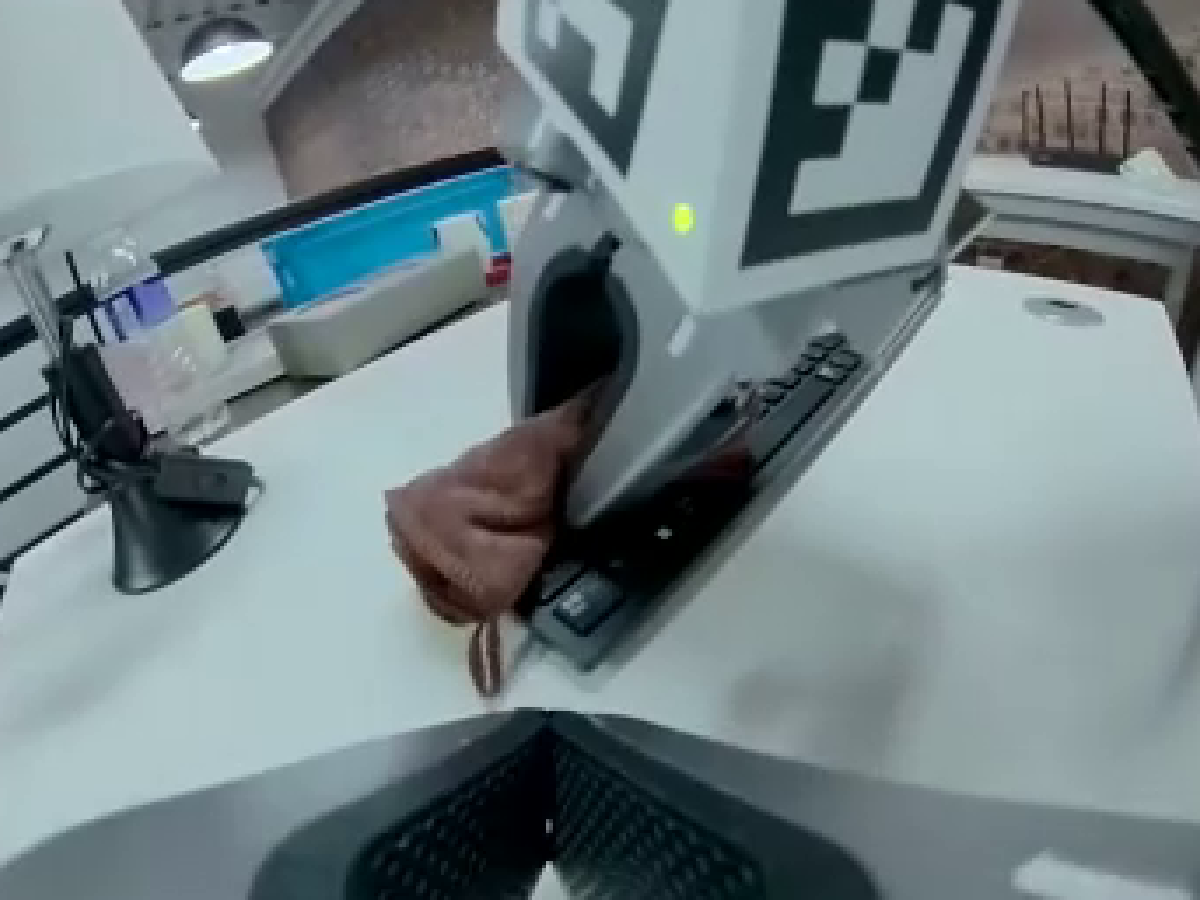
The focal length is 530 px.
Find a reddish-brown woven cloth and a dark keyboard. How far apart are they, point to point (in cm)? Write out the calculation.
Reddish-brown woven cloth: at (467, 527), depth ≈ 16.7 cm
Dark keyboard: at (606, 576), depth ≈ 17.8 cm
Gap in the image plane ≈ 5.0 cm
Depth gap = 17.8 − 16.7 = 1.1 cm
Distance = √(gap in the image plane² + depth gap²) = √(5.0² + 1.1²) = 5.1 cm
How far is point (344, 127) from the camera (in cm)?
398.0
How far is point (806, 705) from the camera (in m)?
0.138
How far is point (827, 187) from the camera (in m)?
0.071
